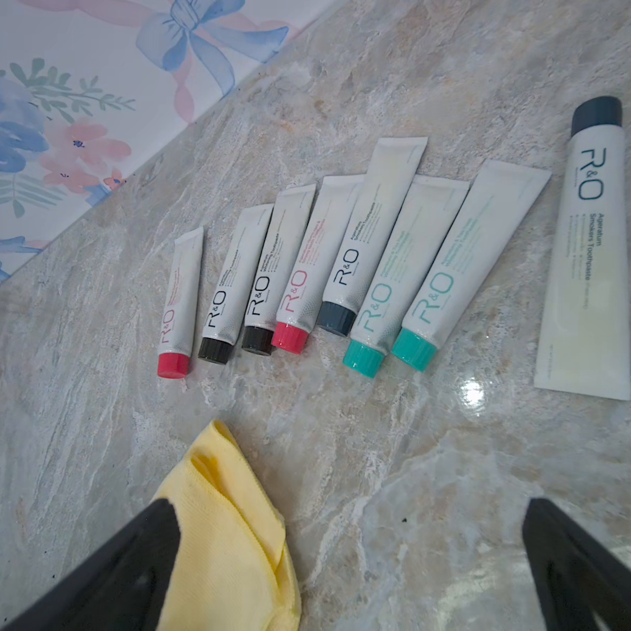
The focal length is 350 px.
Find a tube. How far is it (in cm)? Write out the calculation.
Pixel: (582, 362)
Endpoints: (581, 393), (619, 103)
Span in the image = sqrt((619 - 581)**2 + (393 - 103)**2) = 292 px
Physical span ~ 17.3 cm
Distance from the camera = focal length * physical span / span in the image = 350 * 17.3 / 292 = 20.7 cm
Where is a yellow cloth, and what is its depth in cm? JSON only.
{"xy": [232, 590], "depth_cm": 28.3}
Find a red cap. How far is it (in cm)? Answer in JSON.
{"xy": [288, 338], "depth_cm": 29.8}
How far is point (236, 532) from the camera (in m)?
0.286
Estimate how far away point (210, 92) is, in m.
0.467
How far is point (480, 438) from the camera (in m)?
0.237
